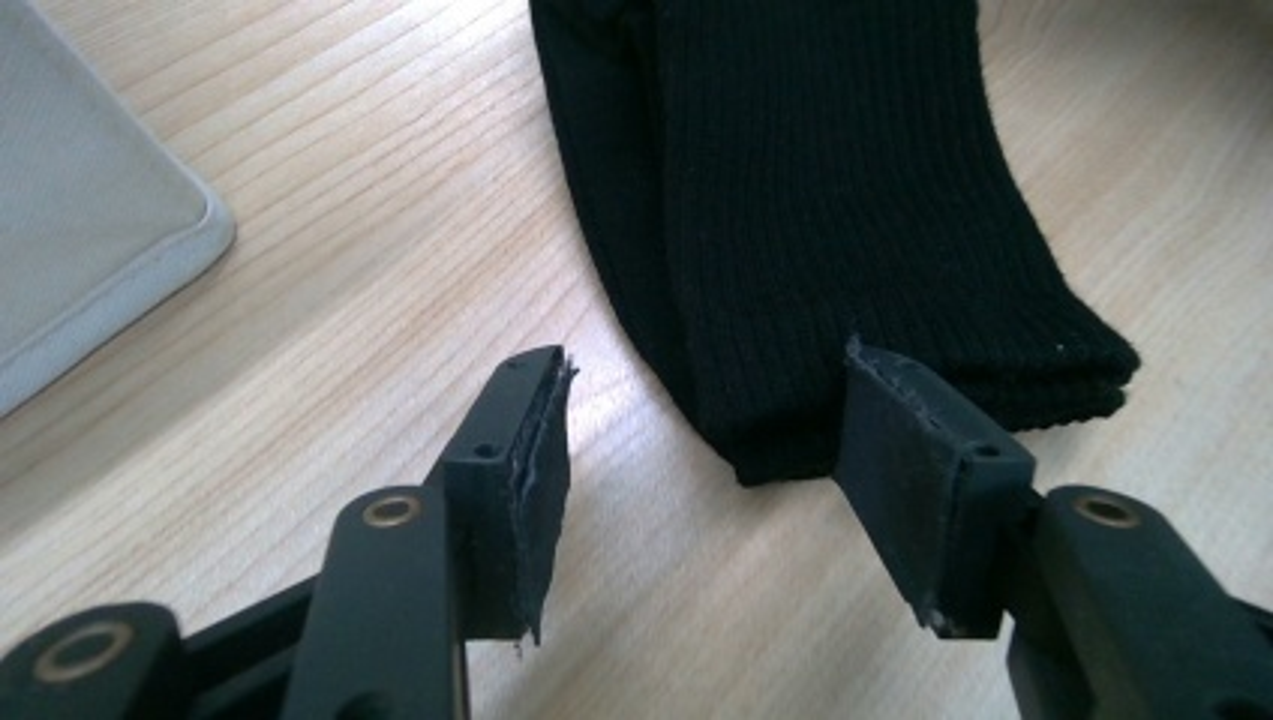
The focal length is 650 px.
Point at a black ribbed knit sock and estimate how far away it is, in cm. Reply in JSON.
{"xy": [836, 229], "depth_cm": 12.5}
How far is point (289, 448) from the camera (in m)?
0.123
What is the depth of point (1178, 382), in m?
0.137
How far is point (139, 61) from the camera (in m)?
0.161
